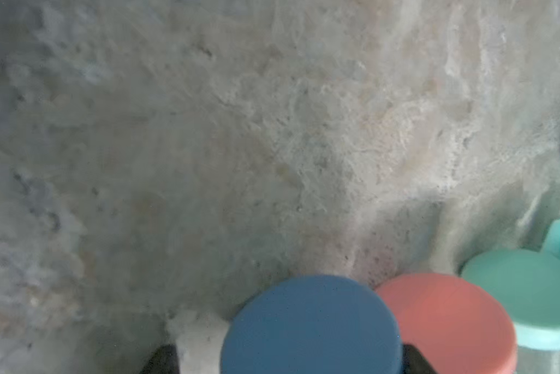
The along-axis distance from the fingertips to the pink hourglass @ (453, 326) works out to 0.6 inches.
The sideways correction needed to align the end effector with the pink hourglass @ (453, 326) is 2.1 inches right.
The distance from the fingertips to the blue hourglass @ (311, 358) is 0.7 inches.
